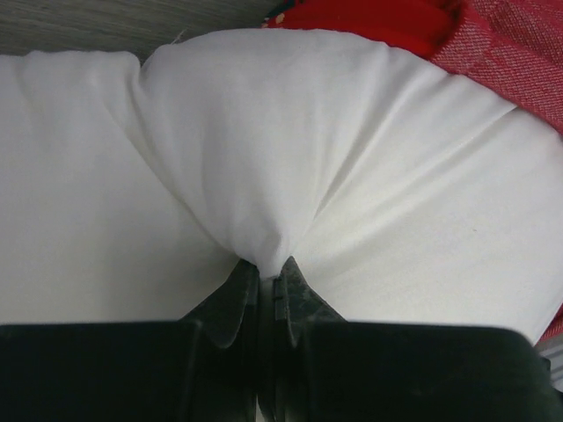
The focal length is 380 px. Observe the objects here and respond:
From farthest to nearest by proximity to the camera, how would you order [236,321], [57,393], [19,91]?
[19,91]
[236,321]
[57,393]

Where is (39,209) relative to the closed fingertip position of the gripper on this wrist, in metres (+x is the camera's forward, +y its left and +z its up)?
(-0.005, 0.088, 0.019)

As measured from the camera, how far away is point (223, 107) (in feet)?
0.508

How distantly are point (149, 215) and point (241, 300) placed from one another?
0.078 metres

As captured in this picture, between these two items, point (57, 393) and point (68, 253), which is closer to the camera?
point (57, 393)

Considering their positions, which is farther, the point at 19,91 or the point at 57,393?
the point at 19,91

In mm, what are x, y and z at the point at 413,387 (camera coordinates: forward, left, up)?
(31, -11, -14)

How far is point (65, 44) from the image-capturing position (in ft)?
0.821

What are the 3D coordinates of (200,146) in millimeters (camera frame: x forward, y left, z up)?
(154, 33, 26)

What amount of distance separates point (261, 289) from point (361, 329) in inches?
2.77

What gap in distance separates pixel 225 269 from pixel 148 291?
1.28 inches

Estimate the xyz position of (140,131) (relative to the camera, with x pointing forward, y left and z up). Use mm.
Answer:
(154, 58, 33)

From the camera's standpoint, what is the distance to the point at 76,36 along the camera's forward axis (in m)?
0.253

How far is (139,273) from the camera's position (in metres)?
0.151

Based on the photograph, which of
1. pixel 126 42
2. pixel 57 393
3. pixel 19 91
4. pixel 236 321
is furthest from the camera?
pixel 126 42

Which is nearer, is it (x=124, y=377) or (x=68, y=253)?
(x=124, y=377)

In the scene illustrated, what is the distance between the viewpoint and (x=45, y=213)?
0.145 m

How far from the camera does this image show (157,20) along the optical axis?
0.279 metres

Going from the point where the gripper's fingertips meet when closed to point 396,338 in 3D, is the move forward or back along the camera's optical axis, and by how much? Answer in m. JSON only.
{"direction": "back", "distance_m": 0.116}

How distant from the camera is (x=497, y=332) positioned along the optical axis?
3.3 centimetres

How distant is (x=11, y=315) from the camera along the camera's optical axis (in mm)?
141

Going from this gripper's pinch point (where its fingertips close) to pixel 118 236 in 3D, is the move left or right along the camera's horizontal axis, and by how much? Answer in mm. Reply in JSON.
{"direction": "left", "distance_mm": 59}

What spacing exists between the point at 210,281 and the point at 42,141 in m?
0.086

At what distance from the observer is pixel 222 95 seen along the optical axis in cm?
15.6

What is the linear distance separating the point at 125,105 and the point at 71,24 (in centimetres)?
15.2

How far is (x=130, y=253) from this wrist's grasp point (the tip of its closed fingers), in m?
0.054

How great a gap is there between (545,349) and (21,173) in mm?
767
